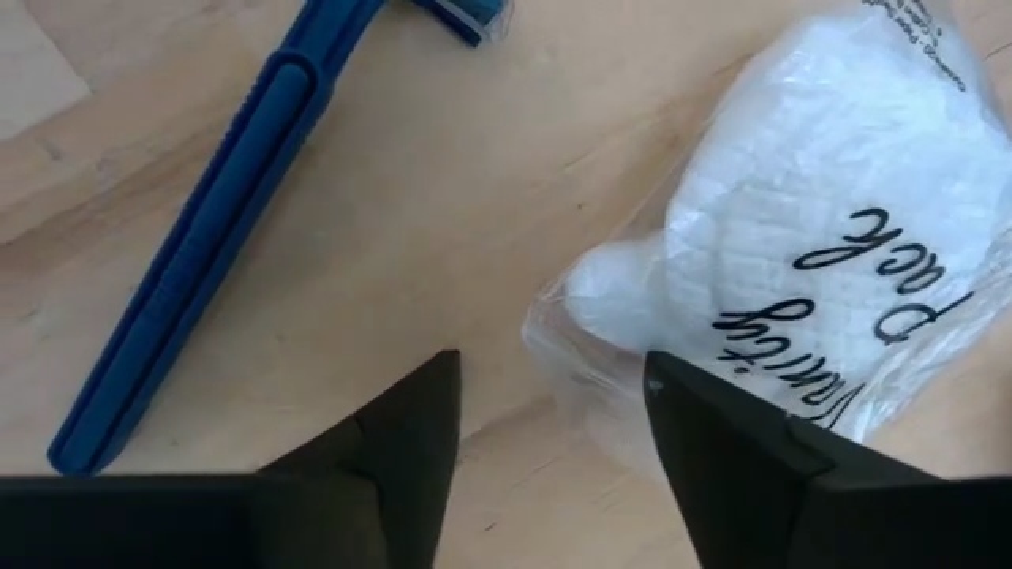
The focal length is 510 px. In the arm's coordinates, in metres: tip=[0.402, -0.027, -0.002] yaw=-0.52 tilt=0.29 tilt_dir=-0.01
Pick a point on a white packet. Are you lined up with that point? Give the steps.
White packet: pixel (823, 252)
Spot straight below the gripper: (554, 375)
Gap right in the picture ≈ 0.042 m
Gap up in the picture ≈ 0.029 m
Picture right, in the arm's axes = (cos(yaw), sin(yaw)) = (cos(-0.52), sin(-0.52)) = (0.868, -0.497)
Picture up, in the arm's axes = (-sin(yaw), cos(yaw)) = (0.497, 0.868)
Move = gap right × picture right + gap up × picture up = 0.042 × (0.868, -0.497) + 0.029 × (0.497, 0.868) = (0.051, 0.004) m
New position = tip + move = (0.402, -0.027) + (0.051, 0.004) = (0.453, -0.023) m
Distance to move = √(0.051² + 0.004²) = 0.051 m
Lined up (within 0.02 m)? 0.051 ≥ 0.02, so no
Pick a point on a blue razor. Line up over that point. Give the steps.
Blue razor: pixel (222, 237)
Spot straight below the gripper: (554, 375)
Gap right in the picture ≈ -0.060 m
Gap up in the picture ≈ 0.032 m
Picture right, in the arm's axes = (cos(yaw), sin(yaw)) = (cos(-0.52), sin(-0.52)) = (0.868, -0.497)
Picture up, in the arm's axes = (-sin(yaw), cos(yaw)) = (0.497, 0.868)
Move = gap right × picture right + gap up × picture up = -0.060 × (0.868, -0.497) + 0.032 × (0.497, 0.868) = (-0.036, 0.058) m
New position = tip + move = (0.402, -0.027) + (-0.036, 0.058) = (0.366, 0.031) m
Distance to move = √((-0.036)² + 0.058²) = 0.068 m
Lined up before moving (within 0.02 m)? 0.068 ≥ 0.02, so no
